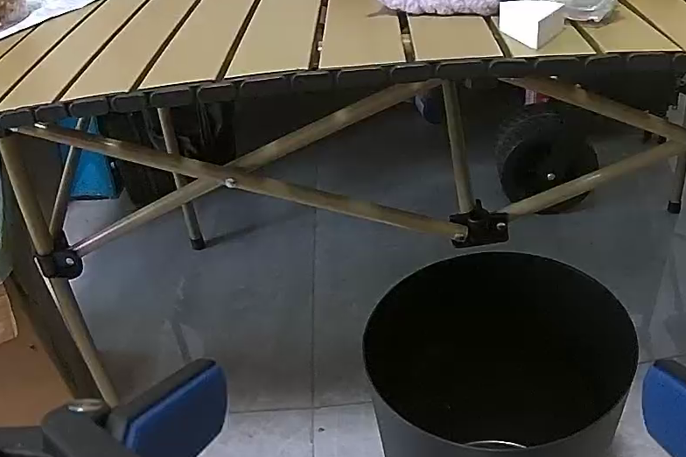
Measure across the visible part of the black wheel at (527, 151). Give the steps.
Actual size ~ 14.5 cm
Edge pixels: (496, 164), (579, 131)
Size in the image = sqrt((579 - 496)**2 + (164 - 131)**2) = 89 px
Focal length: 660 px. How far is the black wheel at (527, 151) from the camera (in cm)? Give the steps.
Depth = focal length * actual size / size in the image = 660 * 14.5 / 89 = 107.5 cm
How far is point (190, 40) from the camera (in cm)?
46.2
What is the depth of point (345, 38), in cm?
44.1
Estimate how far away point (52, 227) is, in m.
0.571
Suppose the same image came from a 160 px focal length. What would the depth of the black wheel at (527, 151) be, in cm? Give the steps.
Depth = focal length * actual size / size in the image = 160 * 14.5 / 89 = 26.1 cm
